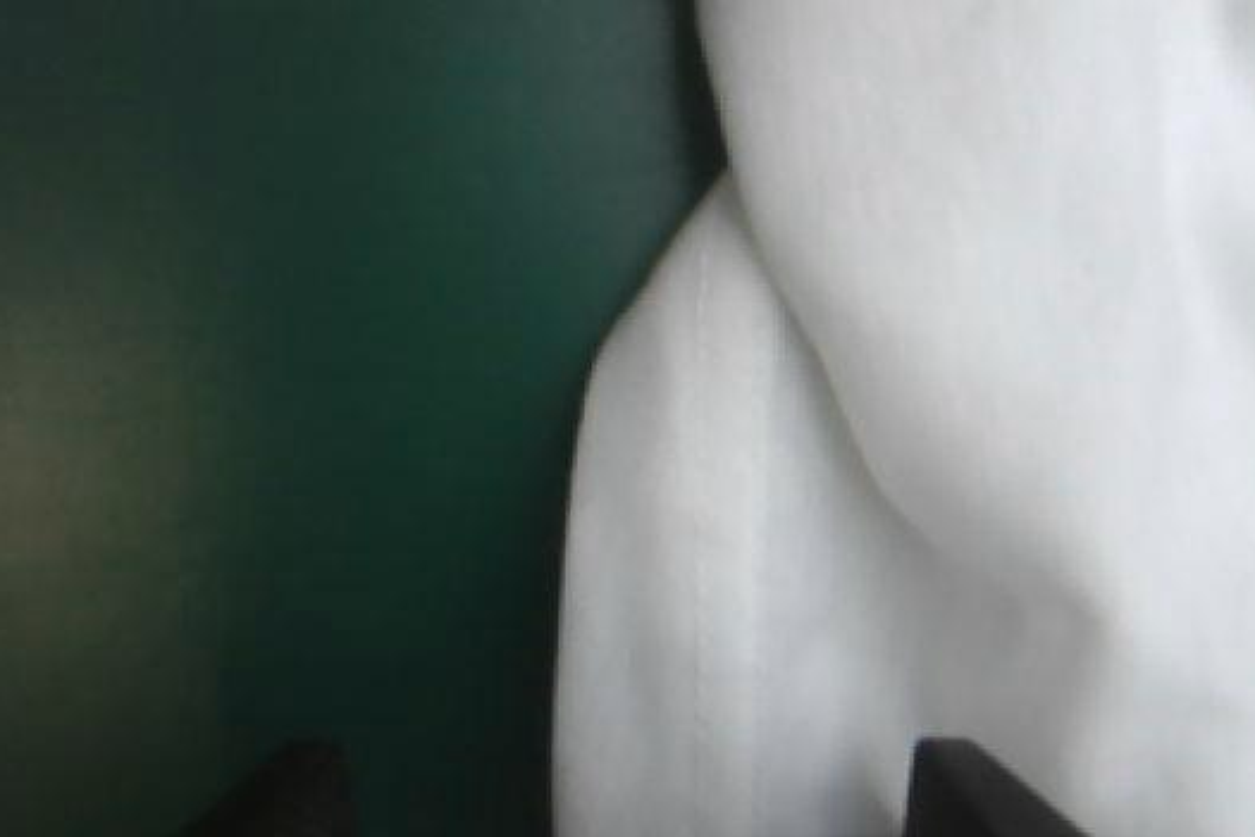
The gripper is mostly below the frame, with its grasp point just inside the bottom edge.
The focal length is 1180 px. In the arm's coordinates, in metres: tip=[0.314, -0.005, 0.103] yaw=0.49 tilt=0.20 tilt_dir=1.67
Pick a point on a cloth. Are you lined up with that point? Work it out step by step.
Cloth: pixel (988, 435)
Spot straight below the gripper: (635, 790)
Error right in the image ≈ 0.037 m
Error up in the image ≈ 0.038 m
Image right, in the arm's axes = (cos(yaw), sin(yaw)) = (cos(0.49), sin(0.49)) = (0.882, 0.471)
Image up, in the arm's axes = (-sin(yaw), cos(yaw)) = (-0.471, 0.882)
Move = error right · image right + error up · image up = 0.037 · (0.882, 0.471) + 0.038 · (-0.471, 0.882) = (0.015, 0.051) m
Target = tip + move = (0.314, -0.005) + (0.015, 0.051) = (0.329, 0.046) m
Distance to move = √(0.015² + 0.051²) = 0.053 m
Lined up (within 0.02 m)? 0.053 ≥ 0.02, so no
